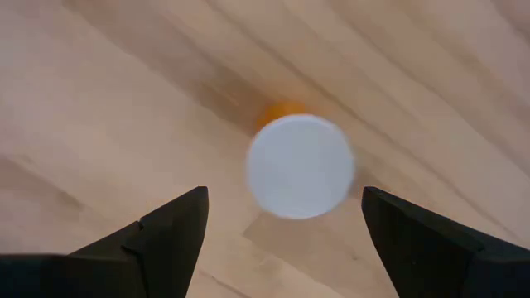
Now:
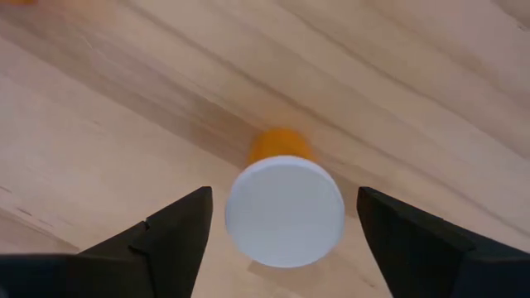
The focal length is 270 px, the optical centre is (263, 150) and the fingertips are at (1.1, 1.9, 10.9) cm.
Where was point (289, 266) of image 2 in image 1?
[297, 217]
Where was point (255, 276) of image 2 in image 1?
[248, 241]
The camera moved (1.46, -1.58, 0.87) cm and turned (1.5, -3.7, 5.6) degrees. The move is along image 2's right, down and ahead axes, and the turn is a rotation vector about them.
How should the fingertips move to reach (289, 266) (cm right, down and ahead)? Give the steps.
Same point in image 1: (297, 217)
Lens distortion: small
Corrected for the turn = (297, 217) rotated by (-1.5, 3.7, -5.6) degrees = (322, 221)
Parallax in y = 221 − 266 = -45 px
Pixels from centre = 221 − 150 = 71 px
Depth = (focal length × move down − pixels from centre × move ahead) ÷ parallax = (270 × (-1.58) − 71 × 0.87) ÷ (-45) = (-426.6 − 61.77) ÷ (-45) = -488.37 ÷ (-45) = 10.9 cm
Right of the camera = (x − centre x) × depth ÷ focal length = (289 − 263) × 10.9 ÷ 270 = 1.0 cm
Down from the camera = (y − centre y) × depth ÷ focal length = (266 − 150) × 10.9 ÷ 270 = 4.7 cm
Offset = (right, down, depth) − fingertips = (1.0, 4.7, 10.9) − (1.1, 1.9, 10.9) = (-0.1, 2.8, 0.0) cm
If I closed now, would that point be between the fingertips? no
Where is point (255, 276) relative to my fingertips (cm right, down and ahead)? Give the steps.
Same point in image 1: (248, 241)
Lens distortion: small
Corrected for the turn = (248, 241) rotated by (-1.5, 3.7, -5.6) degrees = (275, 249)
Parallax in y = 249 − 276 = -27 px
Pixels from centre = 249 − 150 = 99 px
Depth = (focal length × move down − pixels from centre × move ahead) ÷ parallax = (270 × (-1.58) − 99 × 0.87) ÷ (-27) = (-426.6 − 86.13) ÷ (-27) = -512.73 ÷ (-27) = 19.0 cm
Right of the camera = (x − centre x) × depth ÷ focal length = (255 − 263) × 19.0 ÷ 270 = -0.6 cm
Down from the camera = (y − centre y) × depth ÷ focal length = (276 − 150) × 19.0 ÷ 270 = 8.9 cm
Offset = (right, down, depth) − fingertips = (-0.6, 8.9, 19.0) − (1.1, 1.9, 10.9) = (-1.7, 7.0, 8.1) cm
If I closed now, would that point be between the fingertips? no
